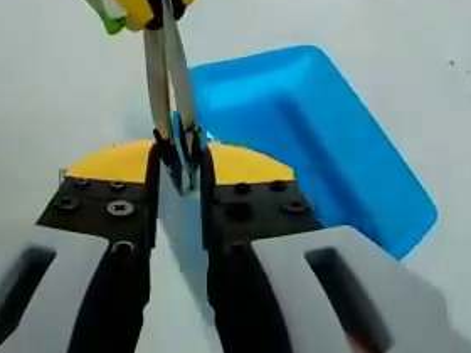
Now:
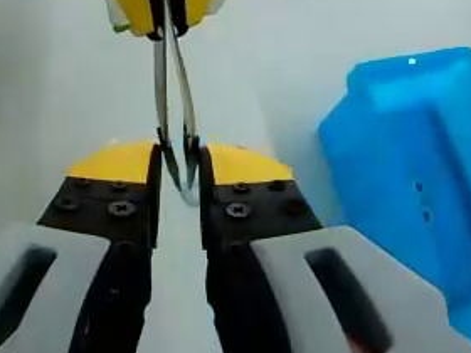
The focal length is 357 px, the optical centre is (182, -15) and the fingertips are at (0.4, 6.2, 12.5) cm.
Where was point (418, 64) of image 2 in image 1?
[262, 63]
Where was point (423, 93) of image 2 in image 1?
[272, 88]
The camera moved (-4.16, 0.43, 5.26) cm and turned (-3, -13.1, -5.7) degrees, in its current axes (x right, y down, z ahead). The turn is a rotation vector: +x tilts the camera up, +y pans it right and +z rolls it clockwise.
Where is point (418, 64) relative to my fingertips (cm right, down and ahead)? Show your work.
In image 1: (262, 63)
Lens distortion: too large to triangulate
Depth by eye ≈ 16.4 cm
Right of the camera ≈ 13.1 cm
Down from the camera ≈ 4.5 cm
Offset = (right, down, depth) - fingertips = (13.1, 4.5, 16.4) - (0.4, 6.2, 12.5) = (12.7, -1.7, 3.9) cm
Would the fingertips close on that exact spot? no
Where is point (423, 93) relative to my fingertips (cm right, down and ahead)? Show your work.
In image 1: (272, 88)
Lens distortion: too large to triangulate
Depth by eye ≈ 19.0 cm
Right of the camera ≈ 16.0 cm
Down from the camera ≈ 7.2 cm
Offset = (right, down, depth) - fingertips = (16.0, 7.2, 19.0) - (0.4, 6.2, 12.5) = (15.6, 1.0, 6.5) cm
Would the fingertips close on that exact spot? no
